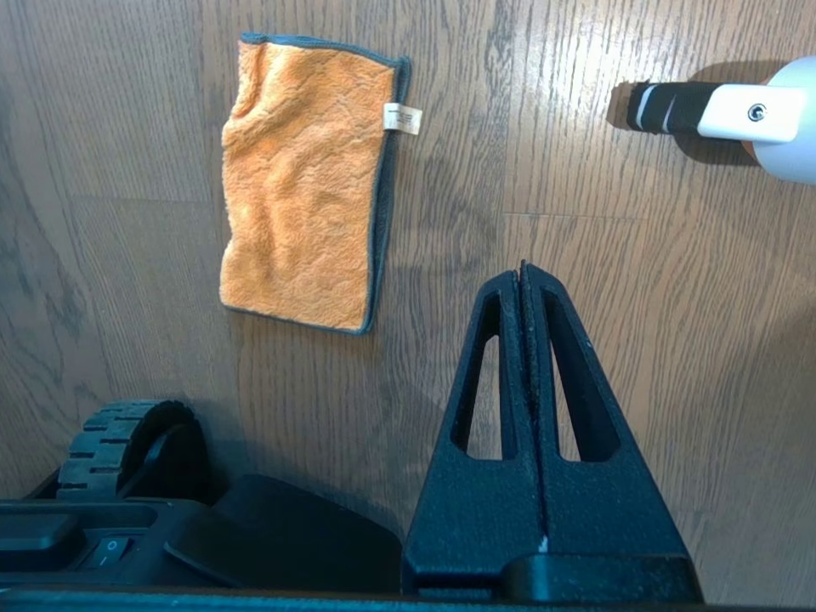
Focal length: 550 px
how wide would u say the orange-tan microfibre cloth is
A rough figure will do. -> About 0.14 meters.
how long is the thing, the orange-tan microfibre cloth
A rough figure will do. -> 0.24 meters or so.
